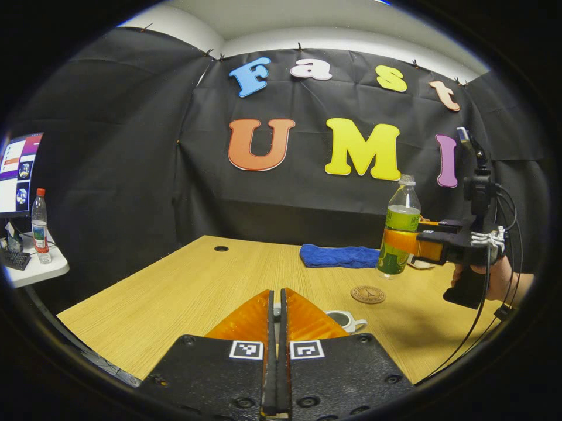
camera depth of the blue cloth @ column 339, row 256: 59 centimeters.
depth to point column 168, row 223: 78 centimeters.
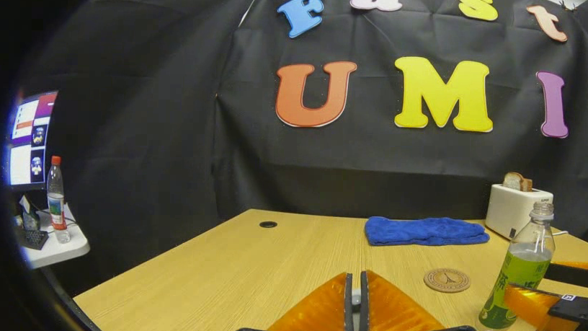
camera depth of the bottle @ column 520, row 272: 12 centimeters.
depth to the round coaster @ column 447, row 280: 29 centimeters.
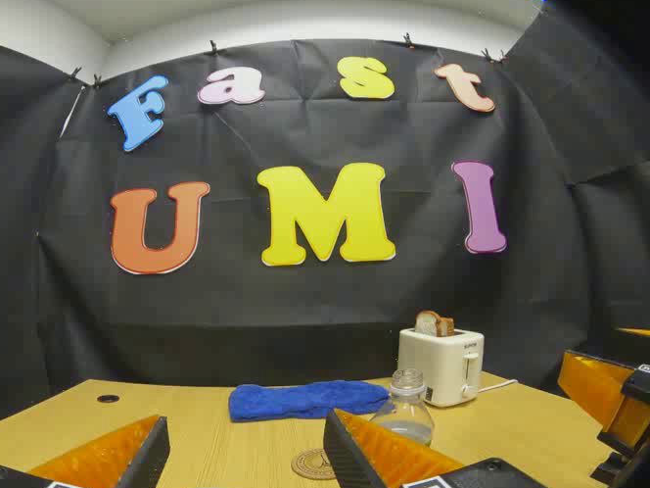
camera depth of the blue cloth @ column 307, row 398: 54 centimeters.
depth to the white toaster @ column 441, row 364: 51 centimeters.
